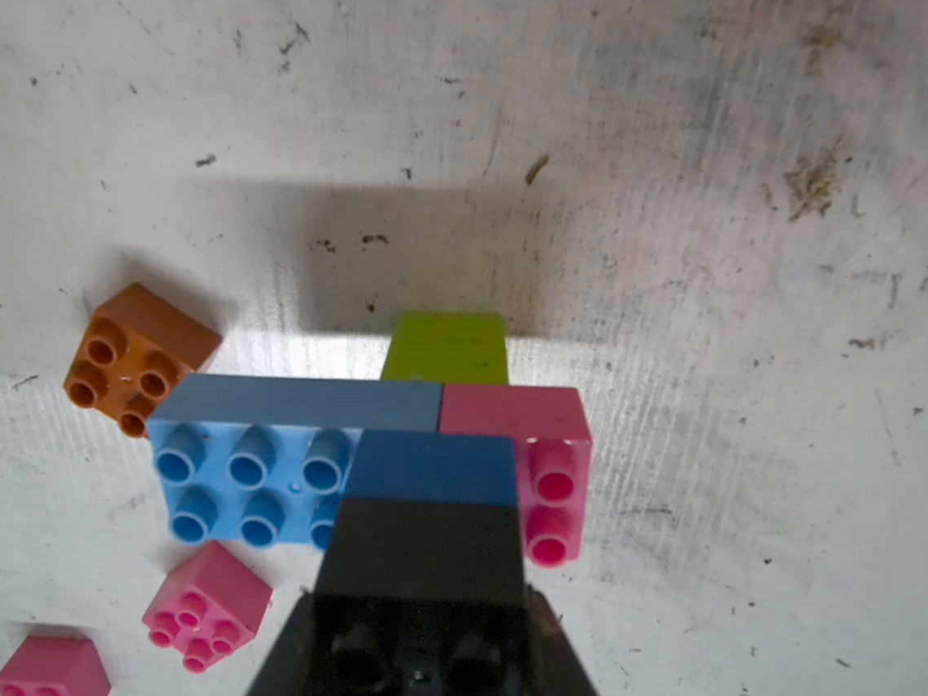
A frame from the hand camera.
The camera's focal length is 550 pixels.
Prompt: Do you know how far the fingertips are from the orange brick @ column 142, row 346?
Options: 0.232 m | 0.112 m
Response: 0.112 m

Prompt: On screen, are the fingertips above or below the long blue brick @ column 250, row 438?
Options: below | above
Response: below

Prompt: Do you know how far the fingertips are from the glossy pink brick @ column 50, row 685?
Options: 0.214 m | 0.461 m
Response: 0.214 m

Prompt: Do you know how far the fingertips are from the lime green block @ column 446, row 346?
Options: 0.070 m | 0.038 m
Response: 0.070 m

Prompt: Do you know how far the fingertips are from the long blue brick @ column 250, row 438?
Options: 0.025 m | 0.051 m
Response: 0.051 m

